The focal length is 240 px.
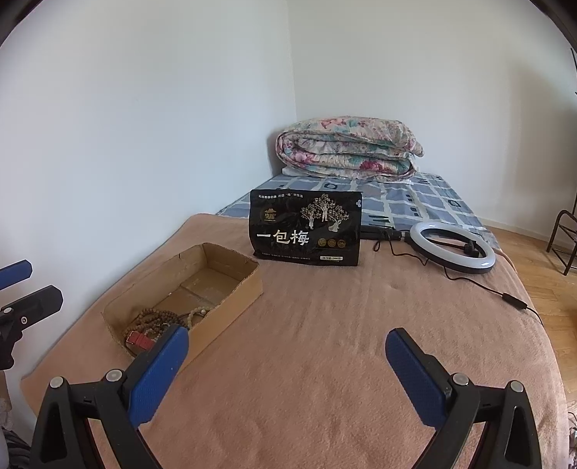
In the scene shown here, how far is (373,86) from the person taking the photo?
4.207 feet

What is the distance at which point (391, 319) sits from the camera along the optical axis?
34.4cm

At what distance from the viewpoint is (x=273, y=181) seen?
118.8cm

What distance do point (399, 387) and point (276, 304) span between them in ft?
0.80

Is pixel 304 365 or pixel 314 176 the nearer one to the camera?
pixel 304 365

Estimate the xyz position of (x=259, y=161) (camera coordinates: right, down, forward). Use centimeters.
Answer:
(-14.2, -36.6, 114.3)

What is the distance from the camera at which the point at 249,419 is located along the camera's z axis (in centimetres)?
21.5

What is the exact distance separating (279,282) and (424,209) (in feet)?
2.20

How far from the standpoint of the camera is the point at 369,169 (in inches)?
44.07

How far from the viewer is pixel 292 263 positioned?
509 mm

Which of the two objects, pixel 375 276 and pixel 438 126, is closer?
pixel 375 276

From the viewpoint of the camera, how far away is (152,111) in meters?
0.51

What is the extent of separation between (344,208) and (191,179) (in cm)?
51.1

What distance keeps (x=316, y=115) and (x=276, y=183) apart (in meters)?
0.72

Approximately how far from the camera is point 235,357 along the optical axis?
29.9 cm

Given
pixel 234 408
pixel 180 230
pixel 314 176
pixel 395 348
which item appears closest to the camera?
pixel 395 348

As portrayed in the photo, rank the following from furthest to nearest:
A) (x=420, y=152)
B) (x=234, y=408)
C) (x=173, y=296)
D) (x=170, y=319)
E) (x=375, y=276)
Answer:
(x=420, y=152) → (x=375, y=276) → (x=173, y=296) → (x=170, y=319) → (x=234, y=408)

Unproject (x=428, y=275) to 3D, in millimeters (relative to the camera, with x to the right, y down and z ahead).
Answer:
(299, 81, 436)

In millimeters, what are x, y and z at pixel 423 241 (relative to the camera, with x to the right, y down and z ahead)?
(315, 11, 492)

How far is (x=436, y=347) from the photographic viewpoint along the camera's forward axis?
0.28 metres

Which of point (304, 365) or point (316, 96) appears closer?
point (304, 365)

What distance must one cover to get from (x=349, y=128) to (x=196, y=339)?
1.09 m

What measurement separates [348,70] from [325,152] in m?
0.73
